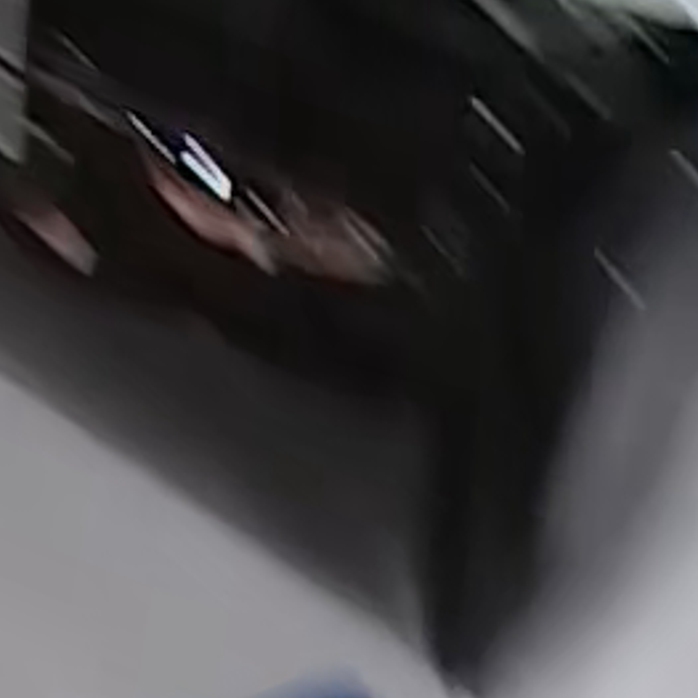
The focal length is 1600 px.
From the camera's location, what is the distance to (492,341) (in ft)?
2.065

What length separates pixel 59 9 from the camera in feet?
2.123

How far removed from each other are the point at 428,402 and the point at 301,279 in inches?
2.88

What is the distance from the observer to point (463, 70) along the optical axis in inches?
23.49

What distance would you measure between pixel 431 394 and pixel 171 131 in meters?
0.150

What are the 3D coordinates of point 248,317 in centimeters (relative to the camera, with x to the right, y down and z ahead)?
(-4.3, -1.4, 68.3)

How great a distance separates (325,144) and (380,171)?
27 mm

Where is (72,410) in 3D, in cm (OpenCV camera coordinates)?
(-13.6, 3.0, 78.7)

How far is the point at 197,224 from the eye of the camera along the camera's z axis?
2.193 feet

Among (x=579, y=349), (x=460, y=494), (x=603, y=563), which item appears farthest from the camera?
(x=603, y=563)

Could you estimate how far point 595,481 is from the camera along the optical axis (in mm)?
776

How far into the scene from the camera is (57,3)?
648 mm

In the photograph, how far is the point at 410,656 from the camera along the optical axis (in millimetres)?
726

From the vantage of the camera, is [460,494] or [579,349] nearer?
[579,349]

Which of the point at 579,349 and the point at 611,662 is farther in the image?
the point at 611,662

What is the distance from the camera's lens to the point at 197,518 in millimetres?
771

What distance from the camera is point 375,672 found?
72.6 cm

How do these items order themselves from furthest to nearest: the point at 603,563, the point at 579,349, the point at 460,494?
the point at 603,563
the point at 460,494
the point at 579,349

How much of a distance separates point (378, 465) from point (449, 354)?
73 millimetres

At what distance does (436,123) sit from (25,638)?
338 millimetres

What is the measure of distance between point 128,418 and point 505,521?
198 mm

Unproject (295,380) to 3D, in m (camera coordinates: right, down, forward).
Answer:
(-0.023, 0.014, 0.687)

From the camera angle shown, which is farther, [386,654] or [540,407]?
[386,654]
